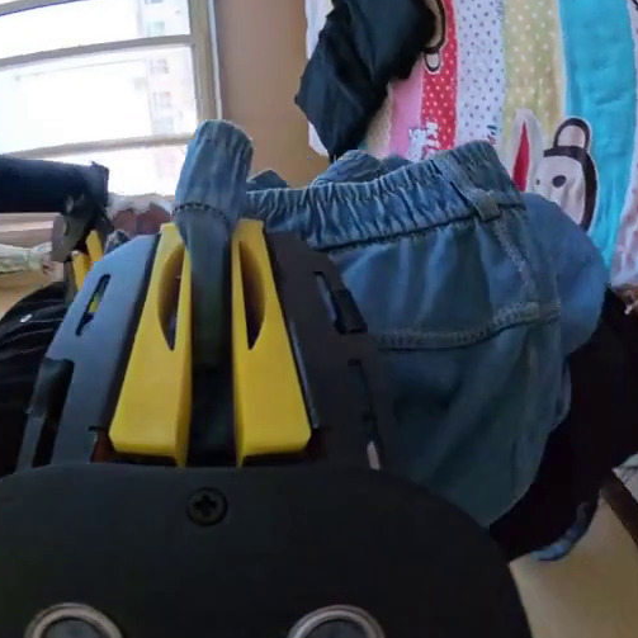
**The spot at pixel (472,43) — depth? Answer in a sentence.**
The estimated depth of the spot at pixel (472,43) from the camera is 0.54 meters.

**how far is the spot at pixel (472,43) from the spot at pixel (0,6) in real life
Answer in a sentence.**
Going straight from the spot at pixel (0,6) to the spot at pixel (472,43) covers 2.45 meters.

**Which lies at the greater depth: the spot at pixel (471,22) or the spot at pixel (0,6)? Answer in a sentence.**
In terms of distance to the camera, between the spot at pixel (471,22) and the spot at pixel (0,6) the larger belongs to the spot at pixel (0,6).

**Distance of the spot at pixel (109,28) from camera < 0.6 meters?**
no

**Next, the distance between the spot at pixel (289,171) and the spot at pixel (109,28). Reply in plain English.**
Straight-line distance, the spot at pixel (289,171) to the spot at pixel (109,28): 1.39 meters.

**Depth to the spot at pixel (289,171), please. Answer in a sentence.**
Measured from the camera, the spot at pixel (289,171) is 1.93 meters away.

